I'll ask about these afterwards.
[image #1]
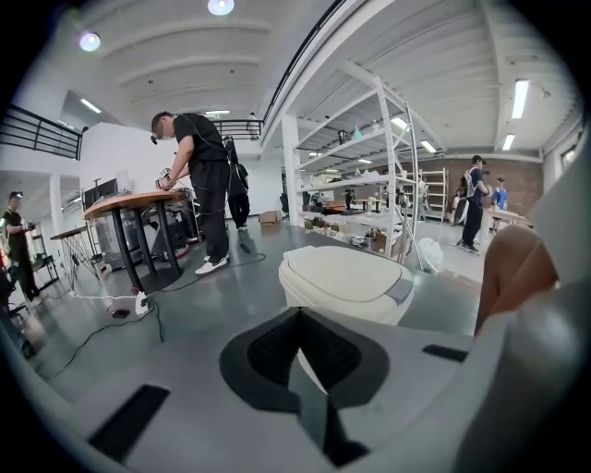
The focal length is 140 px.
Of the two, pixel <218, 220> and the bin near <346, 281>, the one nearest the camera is the bin near <346, 281>.
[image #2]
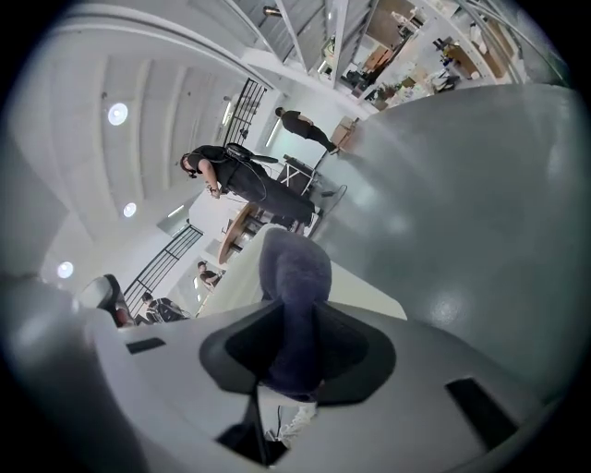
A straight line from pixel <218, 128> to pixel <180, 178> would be 3.3 meters long.
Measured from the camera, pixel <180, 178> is 5.7 meters away.
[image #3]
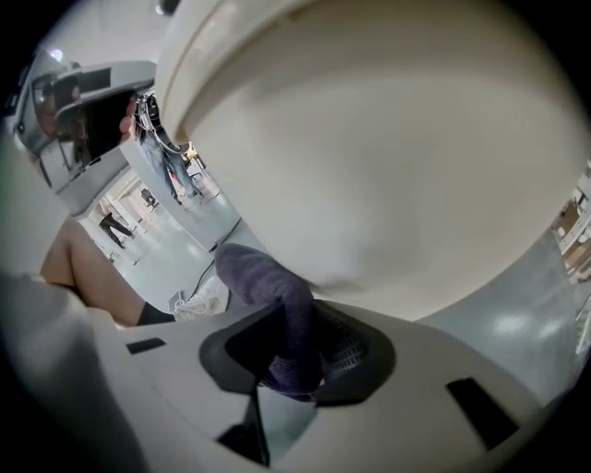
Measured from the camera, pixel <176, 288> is 0.5 meters away.
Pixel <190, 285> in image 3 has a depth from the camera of 0.5 meters.
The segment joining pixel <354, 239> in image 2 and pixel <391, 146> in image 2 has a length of 0.7 meters.
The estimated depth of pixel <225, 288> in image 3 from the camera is 0.4 meters.
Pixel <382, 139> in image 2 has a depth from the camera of 0.9 meters.
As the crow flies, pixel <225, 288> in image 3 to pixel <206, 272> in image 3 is 0.2 meters.
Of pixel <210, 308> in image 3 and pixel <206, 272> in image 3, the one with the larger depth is pixel <206, 272> in image 3.
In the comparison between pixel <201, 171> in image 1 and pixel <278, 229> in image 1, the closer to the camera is pixel <201, 171> in image 1.
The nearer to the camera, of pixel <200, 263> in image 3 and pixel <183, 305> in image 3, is pixel <183, 305> in image 3.
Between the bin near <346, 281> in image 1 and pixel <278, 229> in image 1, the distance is 2.6 meters.
